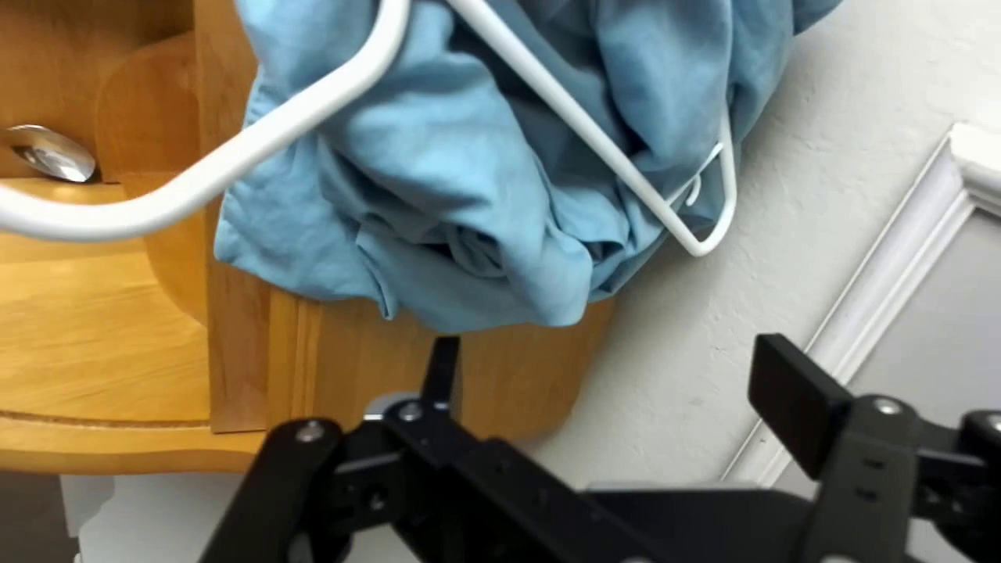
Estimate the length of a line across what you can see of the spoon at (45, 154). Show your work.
Actual span ≈ 4.0 cm
Edges: (37, 171), (57, 132)
Span in pixels = √((57 - 37)² + (171 - 132)²) = 44 px
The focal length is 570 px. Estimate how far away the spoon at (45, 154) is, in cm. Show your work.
Distance = focal length · actual span / span in pixels = 570 · 4.0 / 44 = 51.8 cm
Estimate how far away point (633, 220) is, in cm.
25.5
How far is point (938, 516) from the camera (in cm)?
11.5
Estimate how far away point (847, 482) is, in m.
0.09
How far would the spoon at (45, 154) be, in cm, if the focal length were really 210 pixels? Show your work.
Distance = focal length · actual span / span in pixels = 210 · 4.0 / 44 = 19.1 cm
